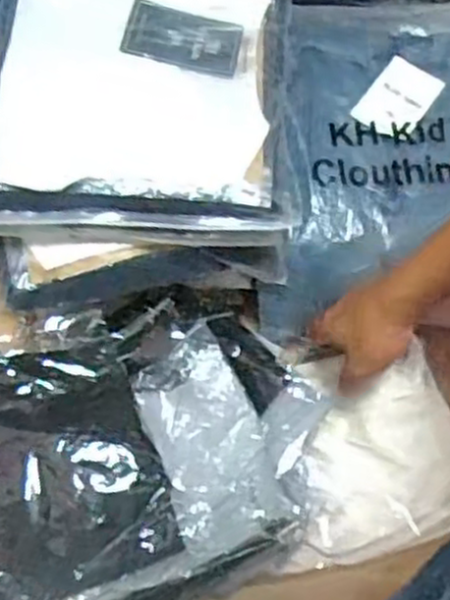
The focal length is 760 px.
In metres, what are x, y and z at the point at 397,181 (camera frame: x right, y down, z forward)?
(0.156, -0.110, 0.711)

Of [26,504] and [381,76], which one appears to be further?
[381,76]

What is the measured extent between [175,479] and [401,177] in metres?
0.339

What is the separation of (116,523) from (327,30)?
0.513m

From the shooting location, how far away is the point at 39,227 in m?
0.610

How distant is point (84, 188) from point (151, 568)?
1.002ft

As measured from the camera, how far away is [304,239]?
703 millimetres

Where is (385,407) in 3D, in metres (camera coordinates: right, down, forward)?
(0.149, 0.100, 0.741)

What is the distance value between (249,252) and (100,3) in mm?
253

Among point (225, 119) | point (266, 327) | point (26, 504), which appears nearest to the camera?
point (26, 504)

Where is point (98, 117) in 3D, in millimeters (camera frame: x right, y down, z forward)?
(-112, -163, 660)

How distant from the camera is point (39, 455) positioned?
61.4 centimetres

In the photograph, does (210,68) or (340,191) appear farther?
(340,191)

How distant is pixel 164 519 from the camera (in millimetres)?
608

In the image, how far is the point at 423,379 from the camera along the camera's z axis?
738 mm

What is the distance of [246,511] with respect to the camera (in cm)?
60.8

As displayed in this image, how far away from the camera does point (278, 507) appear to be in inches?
24.35

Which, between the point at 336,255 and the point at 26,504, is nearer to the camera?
the point at 26,504

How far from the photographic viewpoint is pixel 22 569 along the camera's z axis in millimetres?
596

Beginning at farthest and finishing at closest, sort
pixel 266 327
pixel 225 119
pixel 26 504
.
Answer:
1. pixel 266 327
2. pixel 225 119
3. pixel 26 504

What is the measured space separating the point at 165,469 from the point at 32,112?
12.97 inches

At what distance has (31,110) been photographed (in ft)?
2.126

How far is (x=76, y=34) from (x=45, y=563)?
436 mm
